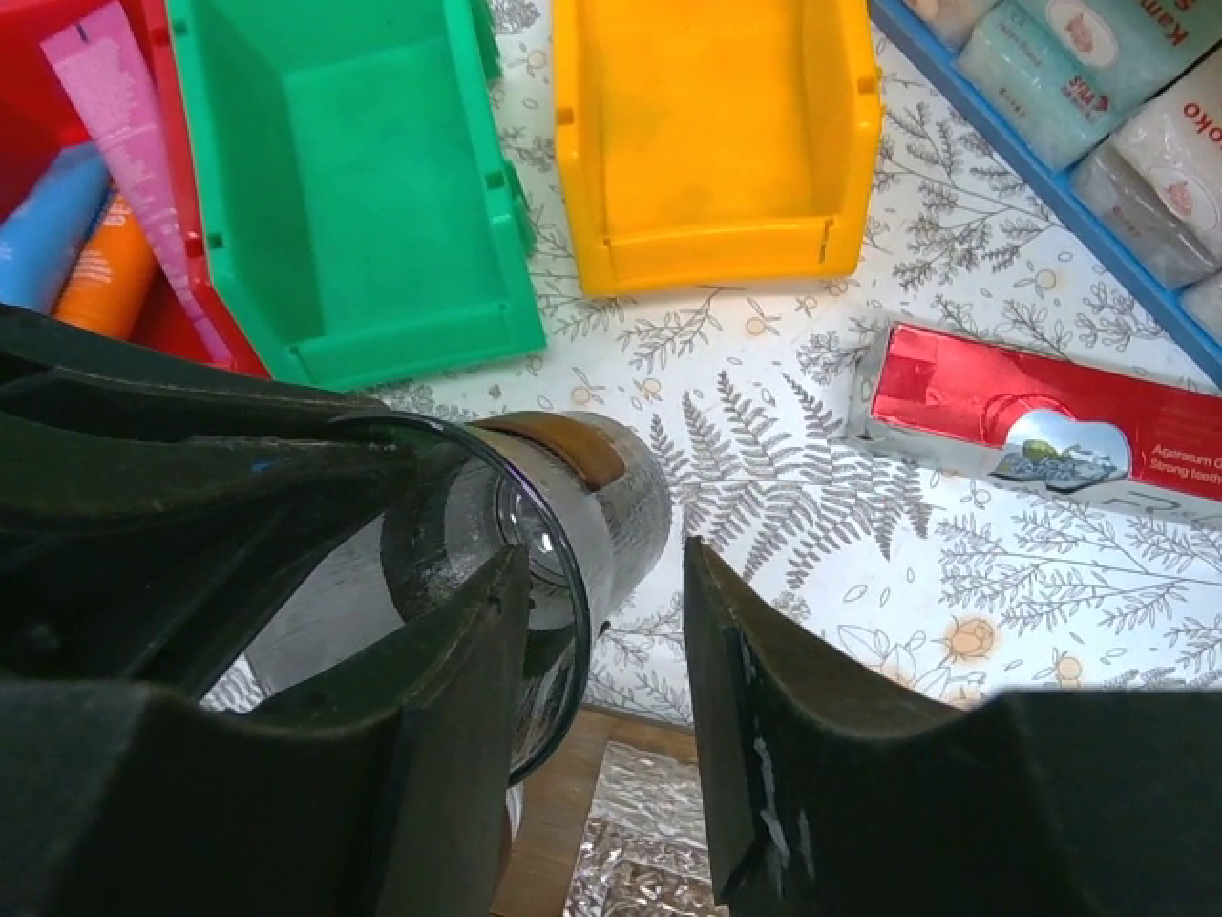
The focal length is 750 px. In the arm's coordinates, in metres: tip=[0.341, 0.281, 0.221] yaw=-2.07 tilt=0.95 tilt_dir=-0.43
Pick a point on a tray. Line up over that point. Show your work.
Tray: pixel (718, 128)
Where the gripper would land: (609, 560)
Error right in the image ≈ 0.033 m
Error up in the image ≈ 0.196 m
Image right, in the arm's axes = (cos(yaw), sin(yaw)) = (cos(-2.07), sin(-2.07)) = (-0.479, -0.878)
Image up, in the arm's axes = (-sin(yaw), cos(yaw)) = (0.878, -0.479)
Move = error right × image right + error up × image up = 0.033 × (-0.479, -0.878) + 0.196 × (0.878, -0.479) = (0.156, -0.123) m
Target = tip + move = (0.341, 0.281) + (0.156, -0.123) = (0.497, 0.158) m
Distance to move = √(0.156² + (-0.123)²) = 0.199 m
Already lined up (within 0.02 m)? 0.199 ≥ 0.02, so no
